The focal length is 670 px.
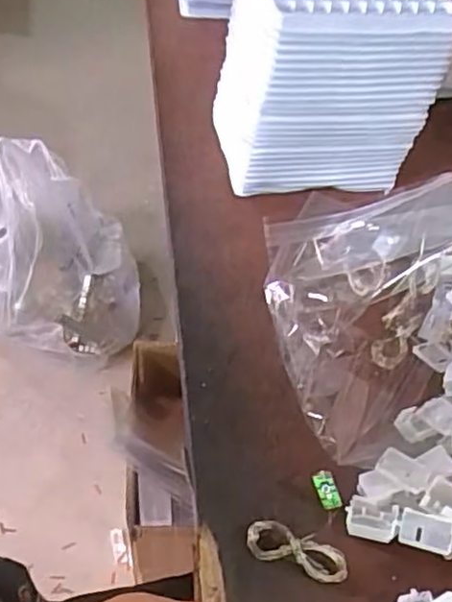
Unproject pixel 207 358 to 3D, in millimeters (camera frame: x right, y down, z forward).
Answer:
(-11, 38, 422)

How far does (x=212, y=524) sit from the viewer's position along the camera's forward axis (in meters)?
0.344

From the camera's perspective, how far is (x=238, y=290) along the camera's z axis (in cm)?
45.3

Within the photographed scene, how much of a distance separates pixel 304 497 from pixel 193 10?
50.8cm

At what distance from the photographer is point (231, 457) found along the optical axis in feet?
1.242

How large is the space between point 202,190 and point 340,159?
0.105 metres

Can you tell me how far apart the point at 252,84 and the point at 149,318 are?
909mm

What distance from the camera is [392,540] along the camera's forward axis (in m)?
0.341

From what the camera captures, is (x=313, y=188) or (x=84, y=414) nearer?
(x=313, y=188)

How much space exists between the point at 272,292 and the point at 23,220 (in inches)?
30.61

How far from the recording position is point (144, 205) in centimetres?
154.9

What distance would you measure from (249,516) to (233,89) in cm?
31.5

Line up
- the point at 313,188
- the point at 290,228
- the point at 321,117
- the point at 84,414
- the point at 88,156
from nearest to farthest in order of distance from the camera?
the point at 290,228 < the point at 321,117 < the point at 313,188 < the point at 84,414 < the point at 88,156

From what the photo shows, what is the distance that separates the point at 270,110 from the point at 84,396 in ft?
2.757

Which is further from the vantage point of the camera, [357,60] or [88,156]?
[88,156]

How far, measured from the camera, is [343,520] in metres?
0.350

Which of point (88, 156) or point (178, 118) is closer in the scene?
point (178, 118)

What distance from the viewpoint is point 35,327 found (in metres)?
1.180

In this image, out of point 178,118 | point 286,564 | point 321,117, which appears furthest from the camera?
point 178,118

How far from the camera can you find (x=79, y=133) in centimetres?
171.3

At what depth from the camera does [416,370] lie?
0.415 m

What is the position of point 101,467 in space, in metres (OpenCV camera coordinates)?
(-0.223, 0.300, 1.179)

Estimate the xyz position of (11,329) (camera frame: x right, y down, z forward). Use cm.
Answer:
(-37.5, 5.6, 119.5)
